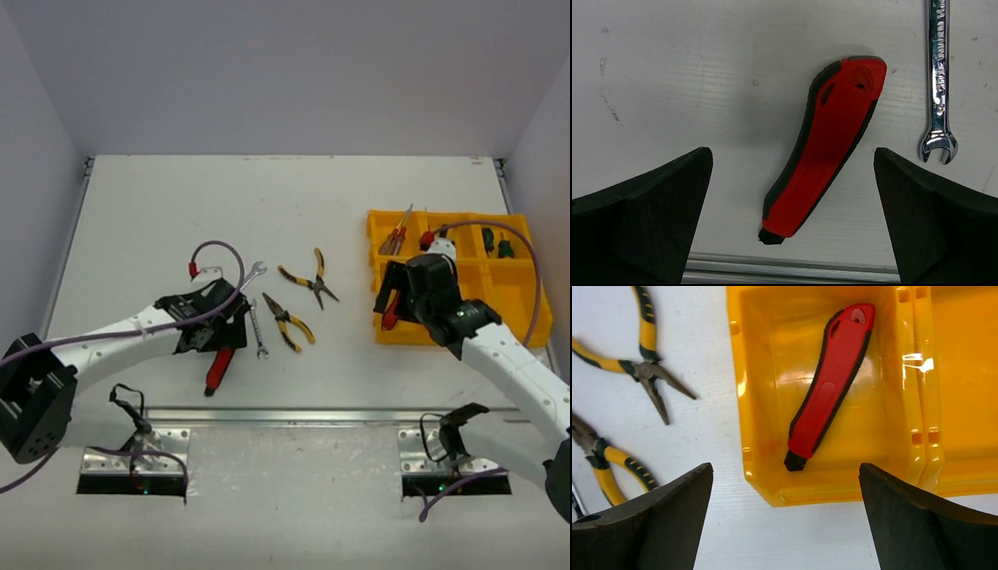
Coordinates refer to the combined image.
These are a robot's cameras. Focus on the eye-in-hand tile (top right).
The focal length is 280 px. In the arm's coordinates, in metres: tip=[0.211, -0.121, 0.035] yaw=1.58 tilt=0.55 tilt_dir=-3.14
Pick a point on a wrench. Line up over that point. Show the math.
Wrench: at (939, 54)
Spot straight below the gripper: (794, 128)
Offset right in the image ~ 0.087 m
Offset up in the image ~ 0.048 m
Image right, in the arm's axes = (cos(yaw), sin(yaw)) = (cos(1.58), sin(1.58)) = (-0.009, 1.000)
Image up, in the arm's axes = (-sin(yaw), cos(yaw)) = (-1.000, -0.009)
Move = offset right * image right + offset up * image up = 0.087 * (-0.009, 1.000) + 0.048 * (-1.000, -0.009) = (-0.049, 0.087) m
Goal = tip + move = (0.211, -0.121) + (-0.049, 0.087) = (0.162, -0.034) m
Length of the move = sqrt((-0.049)**2 + 0.087**2) = 0.100 m
Already lined up (within 0.02 m)? 0.100 >= 0.02, so no
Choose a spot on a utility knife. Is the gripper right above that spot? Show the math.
Utility knife: at (831, 135)
Spot straight below the gripper: (794, 128)
Offset right in the image ~ 0.022 m
Offset up in the image ~ 0.003 m
Image right, in the arm's axes = (cos(yaw), sin(yaw)) = (cos(1.58), sin(1.58)) = (-0.009, 1.000)
Image up, in the arm's axes = (-sin(yaw), cos(yaw)) = (-1.000, -0.009)
Move = offset right * image right + offset up * image up = 0.022 * (-0.009, 1.000) + 0.003 * (-1.000, -0.009) = (-0.003, 0.022) m
Goal = tip + move = (0.211, -0.121) + (-0.003, 0.022) = (0.208, -0.099) m
Length of the move = sqrt((-0.003)**2 + 0.022**2) = 0.022 m
Lined up (within 0.02 m)? 0.022 >= 0.02, so no
